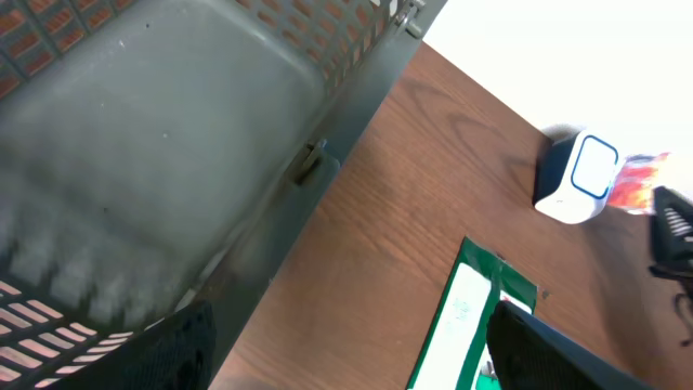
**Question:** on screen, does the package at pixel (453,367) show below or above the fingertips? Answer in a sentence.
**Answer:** The package at pixel (453,367) appears below the fingertips in the camera image.

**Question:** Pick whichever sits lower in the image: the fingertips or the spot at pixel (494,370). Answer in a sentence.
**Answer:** In the image, the spot at pixel (494,370) appears lower than the fingertips.

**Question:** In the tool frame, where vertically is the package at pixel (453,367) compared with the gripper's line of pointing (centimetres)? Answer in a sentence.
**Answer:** The vertical component of the package at pixel (453,367)'s offset from the gripper axis, in the wrist image, is 30.1 cm down.

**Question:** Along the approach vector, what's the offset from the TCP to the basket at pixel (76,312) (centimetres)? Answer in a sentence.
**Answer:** Along where the gripper points, the separation between its tips and the basket at pixel (76,312) is 15.0 cm.

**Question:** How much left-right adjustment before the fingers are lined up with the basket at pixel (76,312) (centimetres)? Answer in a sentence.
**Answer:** Lining my fingers up with the basket at pixel (76,312) takes a sideways move of 23.1 cm left.

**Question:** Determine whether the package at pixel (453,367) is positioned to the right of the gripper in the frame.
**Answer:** Yes.

